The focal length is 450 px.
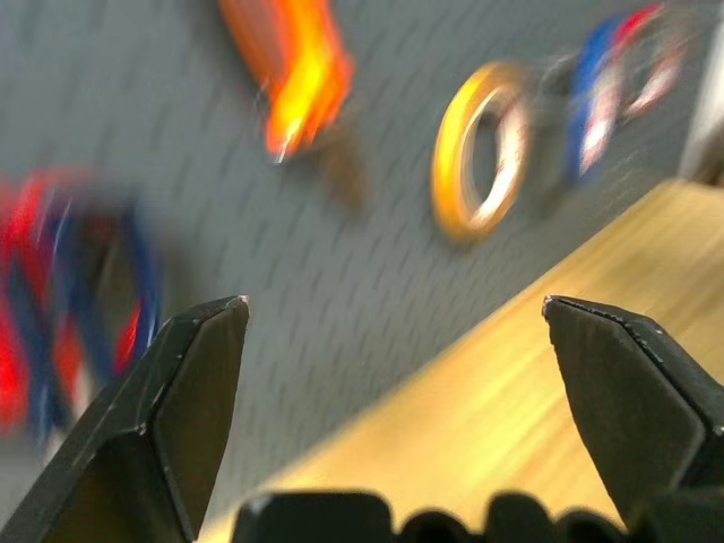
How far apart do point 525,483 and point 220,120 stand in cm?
28.9

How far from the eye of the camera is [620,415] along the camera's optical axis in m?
0.079

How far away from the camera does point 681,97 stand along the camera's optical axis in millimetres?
443

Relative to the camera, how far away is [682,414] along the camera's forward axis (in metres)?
0.064

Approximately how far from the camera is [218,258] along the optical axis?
23.5cm

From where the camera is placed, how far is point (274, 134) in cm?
21.8

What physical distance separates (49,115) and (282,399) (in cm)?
22.0

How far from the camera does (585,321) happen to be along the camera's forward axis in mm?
91

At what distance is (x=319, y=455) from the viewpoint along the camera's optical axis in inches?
13.18

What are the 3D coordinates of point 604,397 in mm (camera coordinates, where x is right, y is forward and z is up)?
(46, 83, -24)

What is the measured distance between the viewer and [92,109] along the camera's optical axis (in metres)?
0.174

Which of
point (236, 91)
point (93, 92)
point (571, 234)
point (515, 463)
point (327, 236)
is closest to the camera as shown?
point (93, 92)

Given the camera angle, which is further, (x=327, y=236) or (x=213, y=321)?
(x=327, y=236)

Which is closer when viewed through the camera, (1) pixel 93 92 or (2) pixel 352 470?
(1) pixel 93 92

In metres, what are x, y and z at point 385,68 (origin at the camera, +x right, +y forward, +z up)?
(0.012, 0.235, 0.108)

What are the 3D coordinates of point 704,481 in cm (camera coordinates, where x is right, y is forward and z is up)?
(4.9, 6.2, -3.0)

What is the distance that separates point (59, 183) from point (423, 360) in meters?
0.291

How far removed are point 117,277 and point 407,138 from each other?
173 millimetres

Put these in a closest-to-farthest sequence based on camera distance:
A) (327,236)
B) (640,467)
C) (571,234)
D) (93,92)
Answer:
1. (640,467)
2. (93,92)
3. (327,236)
4. (571,234)

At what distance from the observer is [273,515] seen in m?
0.048

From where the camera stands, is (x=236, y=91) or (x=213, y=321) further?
(x=236, y=91)

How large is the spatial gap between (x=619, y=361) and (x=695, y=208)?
1.792 feet

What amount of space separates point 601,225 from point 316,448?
1.187 ft
